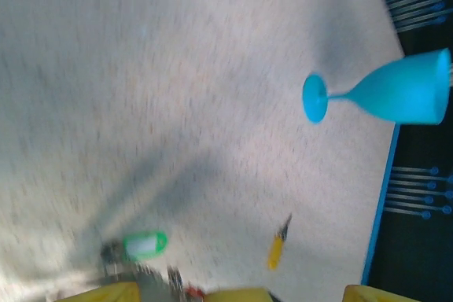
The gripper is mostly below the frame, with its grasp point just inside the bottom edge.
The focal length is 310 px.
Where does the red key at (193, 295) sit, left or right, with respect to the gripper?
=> Easy: left.
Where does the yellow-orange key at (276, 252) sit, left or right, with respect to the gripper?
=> Easy: right.
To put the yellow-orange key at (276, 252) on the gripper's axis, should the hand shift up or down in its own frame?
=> Go down.
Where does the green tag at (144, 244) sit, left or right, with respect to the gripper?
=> Easy: left.
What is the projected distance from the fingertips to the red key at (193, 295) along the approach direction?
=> Approximately 3.9cm.
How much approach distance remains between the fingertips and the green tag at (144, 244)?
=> 15.5cm or so.
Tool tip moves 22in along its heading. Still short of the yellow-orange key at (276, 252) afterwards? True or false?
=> False.
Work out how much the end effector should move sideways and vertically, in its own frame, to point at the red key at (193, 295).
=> The in-plane displacement from the gripper axis to the red key at (193, 295) amounts to 2.3cm to the left and 3.9cm down.
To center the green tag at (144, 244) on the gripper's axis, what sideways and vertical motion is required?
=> Move the gripper 8.8cm to the left and 9.9cm down.
